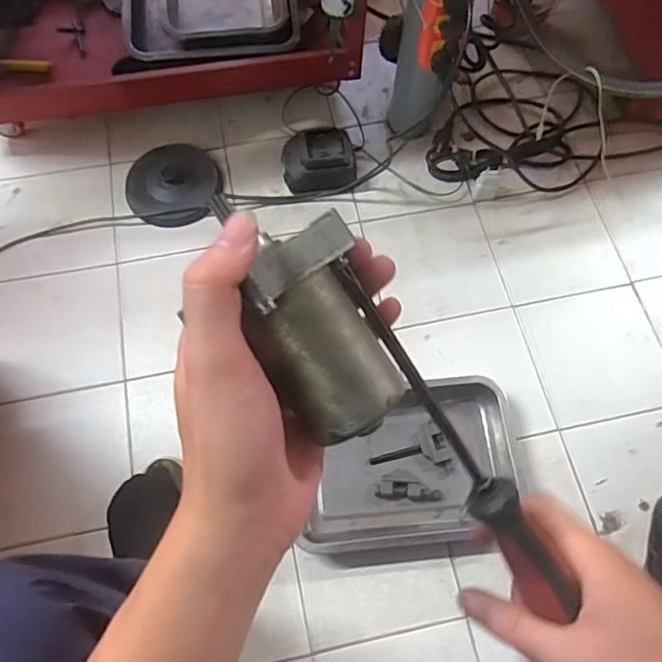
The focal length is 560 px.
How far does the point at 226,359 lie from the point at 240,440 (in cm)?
3.1

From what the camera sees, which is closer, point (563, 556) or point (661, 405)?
point (563, 556)

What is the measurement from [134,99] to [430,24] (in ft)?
1.762

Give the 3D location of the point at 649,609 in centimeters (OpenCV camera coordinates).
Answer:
(15.5, 13.6, 27.1)

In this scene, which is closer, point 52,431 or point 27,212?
point 52,431

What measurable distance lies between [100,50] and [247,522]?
3.220 ft

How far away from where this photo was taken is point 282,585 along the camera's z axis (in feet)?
2.356

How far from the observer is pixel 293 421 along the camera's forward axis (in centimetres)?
25.3

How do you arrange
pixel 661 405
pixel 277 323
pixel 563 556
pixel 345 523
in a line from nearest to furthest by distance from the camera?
pixel 277 323, pixel 563 556, pixel 345 523, pixel 661 405

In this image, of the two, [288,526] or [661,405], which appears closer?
[288,526]

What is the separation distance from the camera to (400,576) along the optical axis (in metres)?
0.708

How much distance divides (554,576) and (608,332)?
2.190 feet

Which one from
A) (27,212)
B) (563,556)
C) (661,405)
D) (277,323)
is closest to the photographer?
(277,323)

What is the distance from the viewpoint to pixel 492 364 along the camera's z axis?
0.840m

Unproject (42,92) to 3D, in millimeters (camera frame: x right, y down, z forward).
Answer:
(-479, -396, 924)

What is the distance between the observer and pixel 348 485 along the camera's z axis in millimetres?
750

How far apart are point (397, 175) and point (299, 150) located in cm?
17.0

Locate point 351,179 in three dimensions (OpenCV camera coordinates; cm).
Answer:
(3.3, -24.8, 91.0)

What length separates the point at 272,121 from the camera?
3.178 ft

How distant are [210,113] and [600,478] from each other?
86.1 cm

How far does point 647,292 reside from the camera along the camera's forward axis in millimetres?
869

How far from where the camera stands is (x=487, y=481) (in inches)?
11.11

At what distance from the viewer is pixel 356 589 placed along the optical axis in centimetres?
70.8
